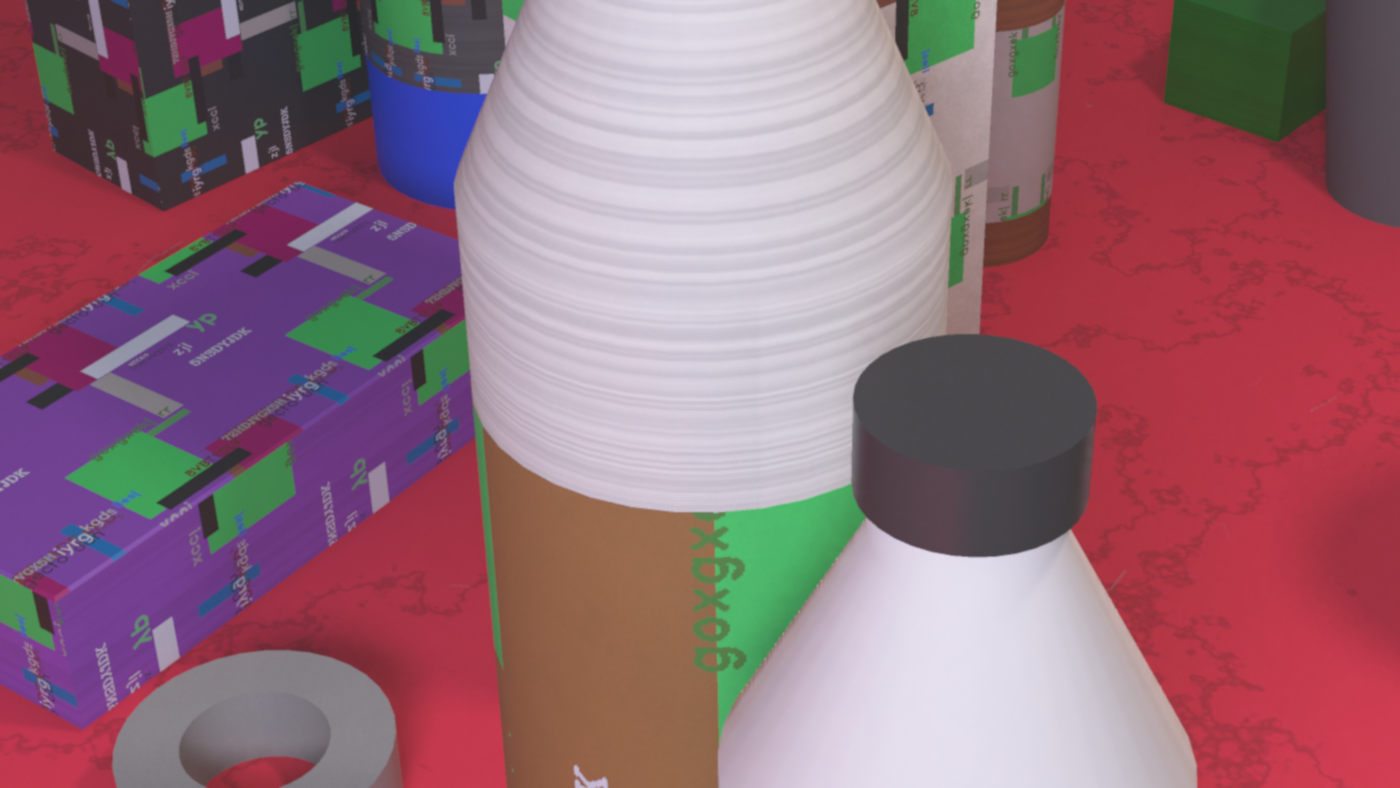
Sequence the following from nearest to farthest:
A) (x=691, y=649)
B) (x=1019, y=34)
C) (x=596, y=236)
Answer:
(x=596, y=236) < (x=691, y=649) < (x=1019, y=34)

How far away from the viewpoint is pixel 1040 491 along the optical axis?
289 mm

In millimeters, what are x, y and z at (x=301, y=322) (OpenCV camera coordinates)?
(-101, -18, 612)

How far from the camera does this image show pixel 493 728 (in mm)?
541

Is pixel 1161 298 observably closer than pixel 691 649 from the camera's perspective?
No

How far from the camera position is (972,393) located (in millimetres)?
298

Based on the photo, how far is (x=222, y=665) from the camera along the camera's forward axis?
1.745 feet

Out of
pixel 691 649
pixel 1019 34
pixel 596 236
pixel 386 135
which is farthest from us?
pixel 386 135

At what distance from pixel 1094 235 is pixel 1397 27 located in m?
0.104

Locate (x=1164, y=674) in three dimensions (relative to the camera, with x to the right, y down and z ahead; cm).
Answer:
(10.6, 6.4, 55.2)

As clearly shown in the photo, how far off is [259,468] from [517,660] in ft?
0.610

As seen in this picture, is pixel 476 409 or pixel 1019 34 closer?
pixel 476 409

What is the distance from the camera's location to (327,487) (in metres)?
0.588

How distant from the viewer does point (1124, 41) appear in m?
0.822

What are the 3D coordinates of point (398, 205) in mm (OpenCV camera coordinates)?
(-92, -58, 739)

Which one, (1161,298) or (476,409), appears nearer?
(476,409)

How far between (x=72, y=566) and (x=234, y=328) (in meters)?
0.099

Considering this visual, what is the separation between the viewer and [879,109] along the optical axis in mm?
345

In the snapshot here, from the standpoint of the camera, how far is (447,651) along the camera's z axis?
564mm

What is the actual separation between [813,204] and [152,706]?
9.68 inches

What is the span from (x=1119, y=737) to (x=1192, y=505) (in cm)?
30.4

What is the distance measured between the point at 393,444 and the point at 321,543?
31 millimetres

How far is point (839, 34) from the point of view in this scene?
33.8 cm
